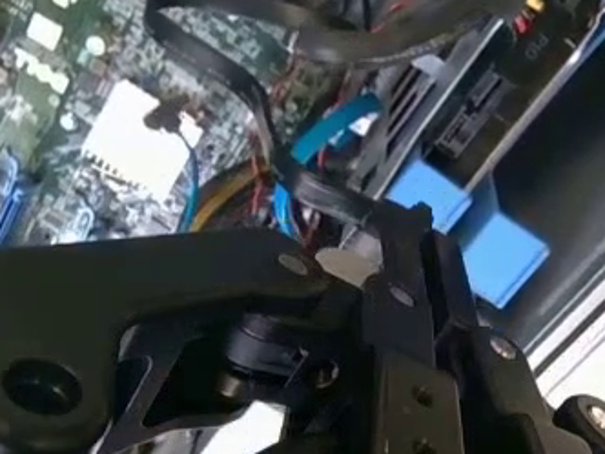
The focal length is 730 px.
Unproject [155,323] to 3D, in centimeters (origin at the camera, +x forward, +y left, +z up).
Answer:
(9.1, 1.8, -1.2)

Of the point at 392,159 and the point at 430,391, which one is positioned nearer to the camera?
the point at 430,391

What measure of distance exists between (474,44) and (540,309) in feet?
0.28

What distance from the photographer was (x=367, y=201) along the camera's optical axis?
0.16m

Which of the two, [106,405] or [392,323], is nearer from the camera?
[106,405]

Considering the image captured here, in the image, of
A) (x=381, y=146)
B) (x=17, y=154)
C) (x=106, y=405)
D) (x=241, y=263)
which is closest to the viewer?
(x=106, y=405)

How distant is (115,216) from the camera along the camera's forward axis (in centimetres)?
38.4

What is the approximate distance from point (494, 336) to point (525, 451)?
0.03 metres

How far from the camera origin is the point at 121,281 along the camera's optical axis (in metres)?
0.09

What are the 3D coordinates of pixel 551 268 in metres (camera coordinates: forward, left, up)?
(0.237, -0.084, -0.014)

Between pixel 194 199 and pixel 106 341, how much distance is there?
0.23m

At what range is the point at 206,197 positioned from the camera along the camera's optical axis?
1.001ft

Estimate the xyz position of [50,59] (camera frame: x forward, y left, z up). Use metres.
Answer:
(0.355, 0.116, 0.077)

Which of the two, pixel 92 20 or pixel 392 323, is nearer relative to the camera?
pixel 392 323

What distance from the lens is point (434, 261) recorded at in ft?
0.47

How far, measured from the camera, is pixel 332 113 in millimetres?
250

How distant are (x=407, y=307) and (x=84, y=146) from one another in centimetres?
28.6

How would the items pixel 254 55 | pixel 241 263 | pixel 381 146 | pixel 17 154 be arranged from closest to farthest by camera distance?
pixel 241 263 → pixel 381 146 → pixel 254 55 → pixel 17 154

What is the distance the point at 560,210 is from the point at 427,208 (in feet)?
0.37

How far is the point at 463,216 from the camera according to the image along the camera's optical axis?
23.1cm

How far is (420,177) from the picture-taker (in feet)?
0.69

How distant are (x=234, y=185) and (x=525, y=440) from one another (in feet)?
0.73

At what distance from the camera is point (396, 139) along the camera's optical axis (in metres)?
0.23
